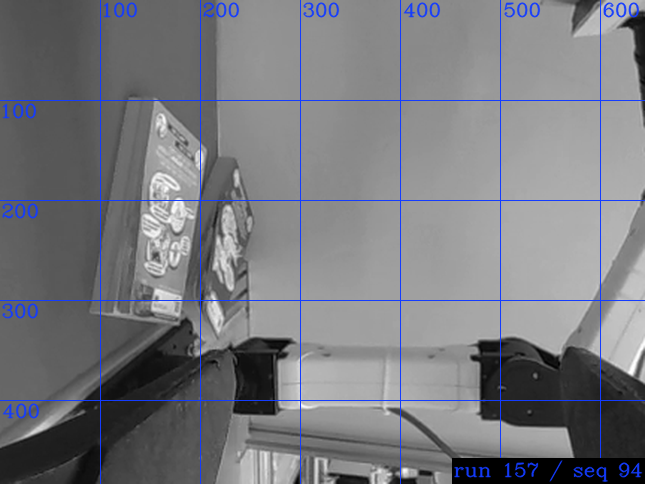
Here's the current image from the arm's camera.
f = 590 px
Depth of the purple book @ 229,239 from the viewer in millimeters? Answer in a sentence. The camera is 760 mm from the purple book @ 229,239.
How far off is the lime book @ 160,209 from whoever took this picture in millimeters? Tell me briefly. 580 mm from the camera.
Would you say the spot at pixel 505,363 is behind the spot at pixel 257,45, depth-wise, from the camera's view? Nope.
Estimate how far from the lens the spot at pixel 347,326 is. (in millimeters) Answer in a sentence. The spot at pixel 347,326 sits about 894 mm away.
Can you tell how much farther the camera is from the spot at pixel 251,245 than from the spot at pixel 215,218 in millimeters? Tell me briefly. 183 mm farther.
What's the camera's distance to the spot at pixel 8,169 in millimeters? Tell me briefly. Roughly 417 mm from the viewpoint.
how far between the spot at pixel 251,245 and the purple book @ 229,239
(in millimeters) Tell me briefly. 138 mm
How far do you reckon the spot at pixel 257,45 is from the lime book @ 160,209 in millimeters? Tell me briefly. Approximately 345 mm.
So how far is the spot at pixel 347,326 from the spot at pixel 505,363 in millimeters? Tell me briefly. Roughly 408 mm in a straight line.
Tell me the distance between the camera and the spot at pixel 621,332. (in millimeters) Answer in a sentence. It's 495 mm away.
